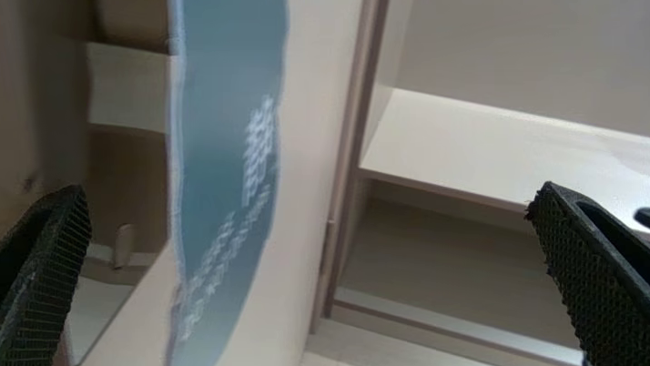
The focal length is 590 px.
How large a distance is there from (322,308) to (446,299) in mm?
323

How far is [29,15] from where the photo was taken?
105 mm

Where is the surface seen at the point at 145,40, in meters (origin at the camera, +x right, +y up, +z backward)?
(-0.040, 0.032, -0.130)

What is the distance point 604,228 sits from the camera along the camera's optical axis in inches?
4.43

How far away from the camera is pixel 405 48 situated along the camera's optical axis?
1.598m

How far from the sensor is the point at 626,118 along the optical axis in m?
1.548

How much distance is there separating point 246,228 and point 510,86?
4.965 feet

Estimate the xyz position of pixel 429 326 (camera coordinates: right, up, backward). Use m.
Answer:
(0.234, -0.325, -1.349)

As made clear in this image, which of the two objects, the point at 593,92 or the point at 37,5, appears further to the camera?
the point at 593,92

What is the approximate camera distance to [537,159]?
1.376m

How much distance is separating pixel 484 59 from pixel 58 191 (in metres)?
1.542

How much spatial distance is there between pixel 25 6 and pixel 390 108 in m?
1.443

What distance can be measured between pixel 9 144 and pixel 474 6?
1509 mm

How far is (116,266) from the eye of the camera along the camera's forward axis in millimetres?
162

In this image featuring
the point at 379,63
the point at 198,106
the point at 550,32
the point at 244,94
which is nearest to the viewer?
the point at 198,106

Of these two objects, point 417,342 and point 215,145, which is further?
point 417,342

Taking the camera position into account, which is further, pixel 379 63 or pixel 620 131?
pixel 620 131

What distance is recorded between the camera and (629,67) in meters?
1.484

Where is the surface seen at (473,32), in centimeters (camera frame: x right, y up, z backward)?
(36.3, 37.1, -153.1)

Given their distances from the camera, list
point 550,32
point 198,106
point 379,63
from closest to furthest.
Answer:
point 198,106 → point 379,63 → point 550,32

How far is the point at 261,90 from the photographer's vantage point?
0.154 meters

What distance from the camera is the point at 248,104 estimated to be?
14.2cm

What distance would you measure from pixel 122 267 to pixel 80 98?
59mm
